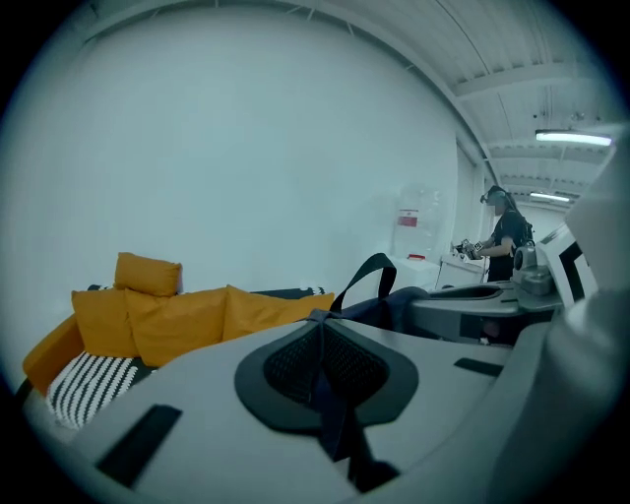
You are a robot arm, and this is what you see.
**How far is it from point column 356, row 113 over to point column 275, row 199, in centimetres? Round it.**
~76cm

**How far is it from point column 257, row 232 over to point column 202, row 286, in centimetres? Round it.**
~40cm

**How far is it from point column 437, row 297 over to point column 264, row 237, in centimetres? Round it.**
~71cm

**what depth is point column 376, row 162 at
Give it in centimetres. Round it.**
~85cm

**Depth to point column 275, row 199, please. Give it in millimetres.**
~696mm

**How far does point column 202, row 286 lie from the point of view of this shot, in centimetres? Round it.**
~64cm

